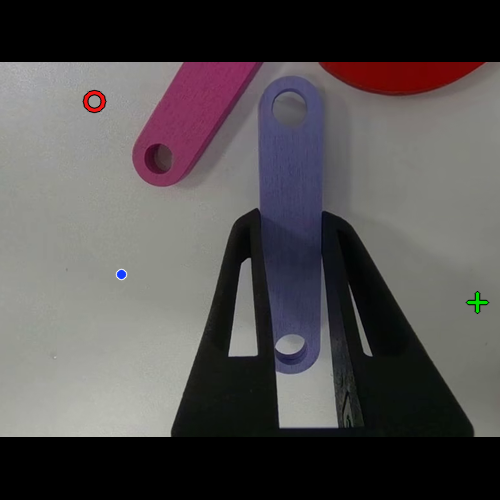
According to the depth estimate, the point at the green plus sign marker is 13.1 cm from the camera.
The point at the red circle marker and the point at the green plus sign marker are 13.7 cm apart.
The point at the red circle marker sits 13.1 cm from the camera.
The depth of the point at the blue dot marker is 14.6 cm.
